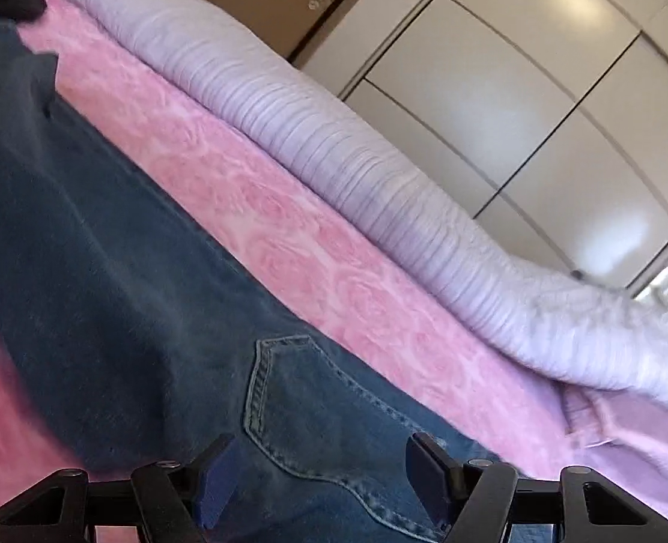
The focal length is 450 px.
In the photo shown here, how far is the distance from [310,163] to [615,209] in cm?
173.3

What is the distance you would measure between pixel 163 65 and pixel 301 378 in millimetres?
700

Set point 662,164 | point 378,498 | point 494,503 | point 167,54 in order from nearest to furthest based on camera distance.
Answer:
1. point 494,503
2. point 378,498
3. point 167,54
4. point 662,164

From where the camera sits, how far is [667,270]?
67.16 inches

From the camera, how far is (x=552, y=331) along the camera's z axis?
75.5cm

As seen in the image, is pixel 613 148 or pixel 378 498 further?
pixel 613 148

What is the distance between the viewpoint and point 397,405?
34.3 centimetres

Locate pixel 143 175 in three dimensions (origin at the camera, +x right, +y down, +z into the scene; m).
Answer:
(-0.181, -0.096, 0.397)

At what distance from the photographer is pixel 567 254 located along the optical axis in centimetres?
192.2

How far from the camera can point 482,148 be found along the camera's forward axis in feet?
6.573

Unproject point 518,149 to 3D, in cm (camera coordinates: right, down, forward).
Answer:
(86.1, -59.9, 195.0)

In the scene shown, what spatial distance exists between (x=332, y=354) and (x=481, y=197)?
1880mm

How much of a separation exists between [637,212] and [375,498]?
6.998ft

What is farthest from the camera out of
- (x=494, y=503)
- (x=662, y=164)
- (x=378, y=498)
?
(x=662, y=164)

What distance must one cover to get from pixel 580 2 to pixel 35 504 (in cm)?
255.7

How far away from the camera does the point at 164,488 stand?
0.250 ft

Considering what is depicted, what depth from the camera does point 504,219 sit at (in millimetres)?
2011

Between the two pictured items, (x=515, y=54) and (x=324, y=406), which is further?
(x=515, y=54)

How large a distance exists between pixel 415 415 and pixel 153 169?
1.177 feet

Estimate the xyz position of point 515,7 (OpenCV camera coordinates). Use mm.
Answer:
(887, -1349, 1830)

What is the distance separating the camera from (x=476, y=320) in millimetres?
747

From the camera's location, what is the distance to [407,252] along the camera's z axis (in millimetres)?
734

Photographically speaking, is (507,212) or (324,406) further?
(507,212)
